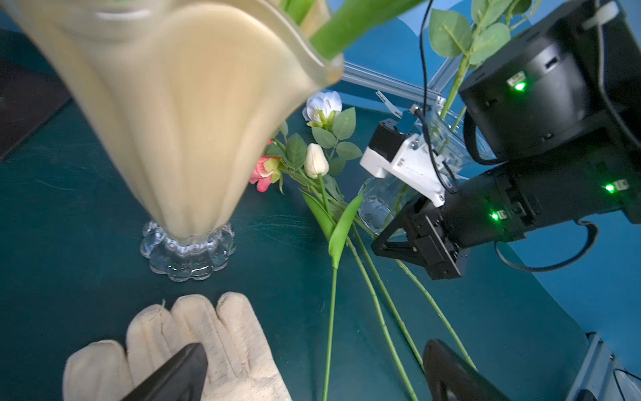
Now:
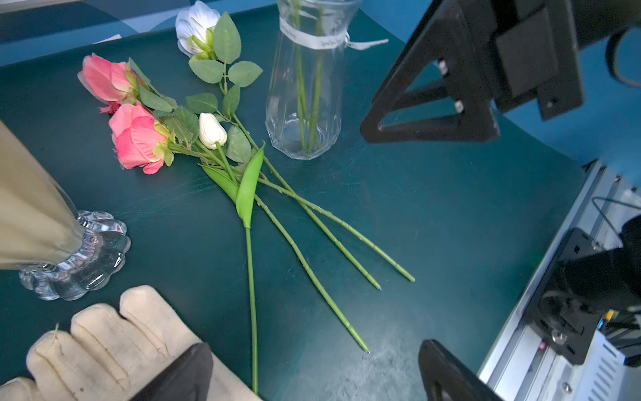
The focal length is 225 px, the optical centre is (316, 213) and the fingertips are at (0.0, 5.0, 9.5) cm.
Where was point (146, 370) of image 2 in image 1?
[228, 382]
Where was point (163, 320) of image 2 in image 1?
[252, 335]
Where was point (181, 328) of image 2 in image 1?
[267, 351]
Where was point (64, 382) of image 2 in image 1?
[152, 363]
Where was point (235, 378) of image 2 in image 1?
out of view
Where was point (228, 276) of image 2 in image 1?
[307, 314]
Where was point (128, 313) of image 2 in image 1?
[224, 315]
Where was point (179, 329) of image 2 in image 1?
[264, 351]
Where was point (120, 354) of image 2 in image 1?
[210, 354]
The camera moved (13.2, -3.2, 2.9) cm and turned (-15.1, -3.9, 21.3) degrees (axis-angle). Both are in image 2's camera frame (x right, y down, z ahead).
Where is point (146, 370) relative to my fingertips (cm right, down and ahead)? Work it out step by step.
Same point in image 1: (228, 382)
Lens distortion: small
Corrected for the turn = (228, 382) rotated by (15.1, 3.9, -21.3) degrees = (303, 316)
Shift in x = 303 - 146 = 157 px
Pixels from centre = 303 - 316 = -13 px
Depth = (focal length * move right - pixels from centre * move ahead) / shift = (225 * 13.2 - (-13) * 2.9) / 157 = (2970 - (-37.7)) / 157 = 3007.7 / 157 = 19.2 cm
Right of the camera: about -14.7 cm
Down from the camera: about 12.6 cm
Offset = (right, down, depth) - fingertips = (-14.7, 12.6, 19.2) - (0.0, 5.0, 9.5) = (-14.7, 7.6, 9.7) cm
If I closed now, would that point be between the fingertips? no
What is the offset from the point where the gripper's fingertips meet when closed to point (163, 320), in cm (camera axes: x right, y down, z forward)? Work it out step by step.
Same point in image 1: (252, 335)
Lens distortion: small
Corrected for the turn = (252, 335) rotated by (15.1, 3.9, -21.3) degrees = (306, 277)
Shift in x = 306 - 163 = 143 px
Pixels from centre = 306 - 316 = -10 px
Depth = (focal length * move right - pixels from centre * move ahead) / shift = (225 * 13.2 - (-10) * 2.9) / 143 = (2970 - (-29)) / 143 = 2999 / 143 = 21.0 cm
Right of the camera: about -14.3 cm
Down from the camera: about 9.3 cm
Offset = (right, down, depth) - fingertips = (-14.3, 9.3, 21.0) - (0.0, 5.0, 9.5) = (-14.3, 4.3, 11.5) cm
If I closed now, would that point be between the fingertips? no
